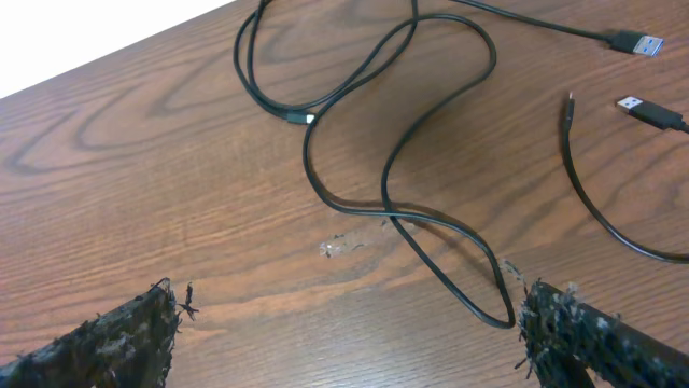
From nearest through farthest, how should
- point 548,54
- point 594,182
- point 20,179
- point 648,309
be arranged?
point 648,309
point 594,182
point 548,54
point 20,179

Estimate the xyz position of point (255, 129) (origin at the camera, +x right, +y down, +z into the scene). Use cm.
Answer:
(-8.5, -6.2, 34.8)

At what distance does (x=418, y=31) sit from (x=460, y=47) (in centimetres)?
4.4

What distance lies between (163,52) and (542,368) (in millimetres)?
459

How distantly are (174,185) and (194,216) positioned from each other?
42 mm

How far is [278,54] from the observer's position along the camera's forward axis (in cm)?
36.6

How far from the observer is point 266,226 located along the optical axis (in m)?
0.318

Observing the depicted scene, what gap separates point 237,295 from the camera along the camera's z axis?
1.007 feet

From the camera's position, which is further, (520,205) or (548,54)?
(548,54)

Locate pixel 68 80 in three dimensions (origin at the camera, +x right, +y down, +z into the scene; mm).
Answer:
(-337, -138, 427)

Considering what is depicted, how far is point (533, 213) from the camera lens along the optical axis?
27.0 cm

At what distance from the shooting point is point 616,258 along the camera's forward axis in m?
0.250

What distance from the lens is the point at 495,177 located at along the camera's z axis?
284mm

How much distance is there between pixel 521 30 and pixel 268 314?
1.103ft

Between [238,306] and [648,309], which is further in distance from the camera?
[238,306]

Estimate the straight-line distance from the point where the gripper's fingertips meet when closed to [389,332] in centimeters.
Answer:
19.5

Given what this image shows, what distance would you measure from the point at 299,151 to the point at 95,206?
9.11 inches

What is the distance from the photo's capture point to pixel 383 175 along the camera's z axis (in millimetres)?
304

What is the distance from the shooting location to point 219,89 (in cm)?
37.2

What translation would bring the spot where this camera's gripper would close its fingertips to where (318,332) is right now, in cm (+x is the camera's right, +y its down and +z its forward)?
(-1.9, 7.9, 18.8)

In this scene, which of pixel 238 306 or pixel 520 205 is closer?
pixel 520 205

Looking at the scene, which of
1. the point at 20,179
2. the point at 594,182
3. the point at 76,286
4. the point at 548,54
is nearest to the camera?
the point at 594,182

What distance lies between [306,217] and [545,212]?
194 millimetres

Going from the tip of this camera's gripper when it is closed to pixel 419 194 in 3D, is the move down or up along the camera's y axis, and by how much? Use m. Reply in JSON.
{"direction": "up", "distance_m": 0.033}

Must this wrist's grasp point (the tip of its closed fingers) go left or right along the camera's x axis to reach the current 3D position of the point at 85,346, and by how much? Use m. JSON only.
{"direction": "left", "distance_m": 0.049}

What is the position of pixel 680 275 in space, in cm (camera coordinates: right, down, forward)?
(23.4, 5.7, 23.9)

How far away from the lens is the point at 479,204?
0.281 metres
